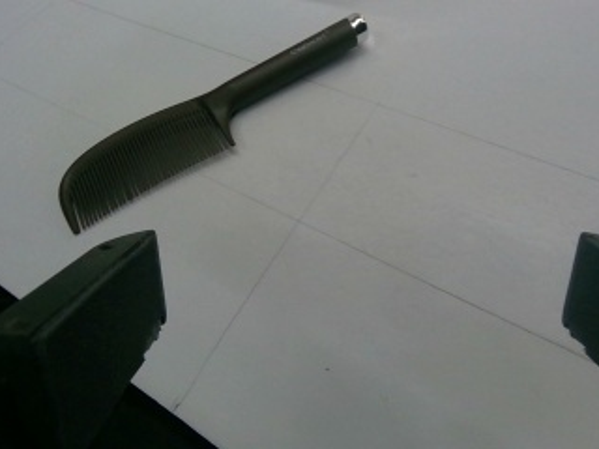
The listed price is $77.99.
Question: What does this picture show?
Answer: It shows a dark, handled comb lying on a white surface, with a gripper's dark fingers at the edges of the view.

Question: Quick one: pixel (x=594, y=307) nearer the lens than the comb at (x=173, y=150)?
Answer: Yep.

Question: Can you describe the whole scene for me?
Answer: A dark comb with a long handle and a shiny silver end lies on a white surface marked with thin, faint lines. Two dark gripper fingers reach in from the left and right edges of the view. A black area shows at the bottom left, past the edge of the white surface.

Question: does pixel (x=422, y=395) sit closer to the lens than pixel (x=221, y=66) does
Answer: Yep.

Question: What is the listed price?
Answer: It's $77.99.

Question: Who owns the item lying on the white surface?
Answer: I can't tell who owns it from the photo.

